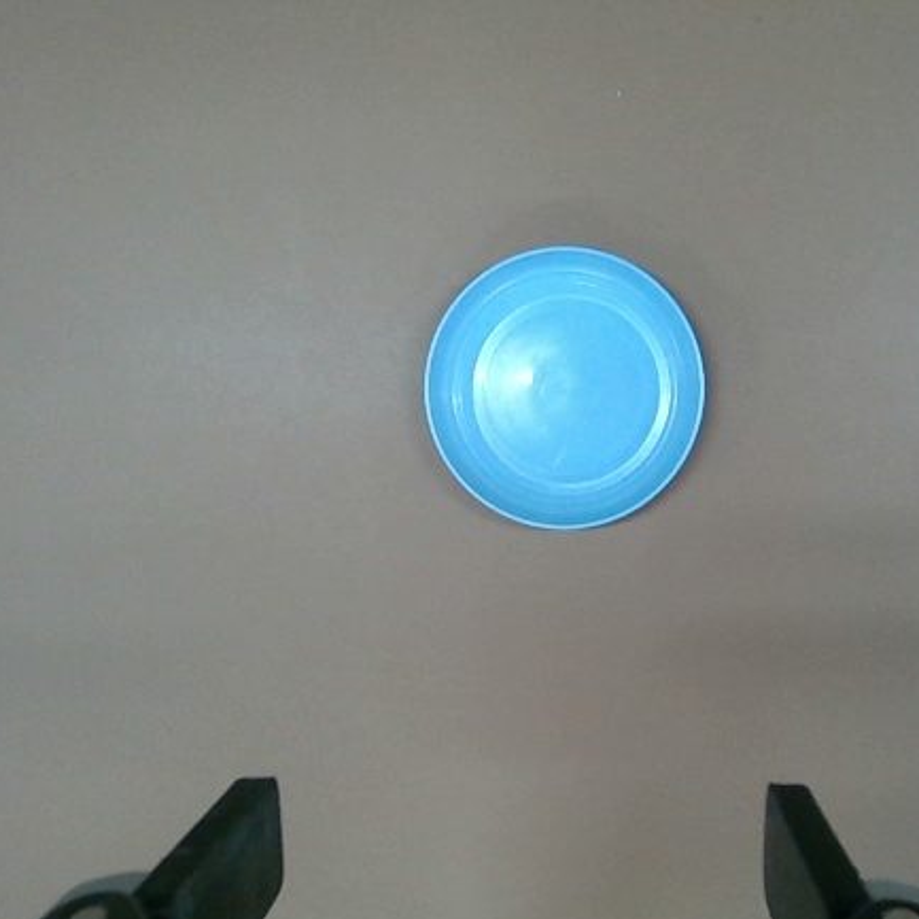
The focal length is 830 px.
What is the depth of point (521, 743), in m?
0.640
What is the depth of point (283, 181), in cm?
59.9
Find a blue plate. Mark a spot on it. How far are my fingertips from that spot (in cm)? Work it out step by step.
Where the fingertips would meet: pixel (521, 829), depth ≈ 16.4 cm
Blue plate: pixel (563, 372), depth ≈ 60.1 cm
Ahead = object depth - fingertip depth = 60.1 - 16.4 = 43.7 cm
Right of the fingertips ≈ 0.3 cm
Down from the fingertips ≈ -16.9 cm
Distance = √(ahead² + right² + down²) = √(43.7² + 0.3² + (-16.9)²) = 46.9 cm
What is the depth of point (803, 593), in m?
0.619
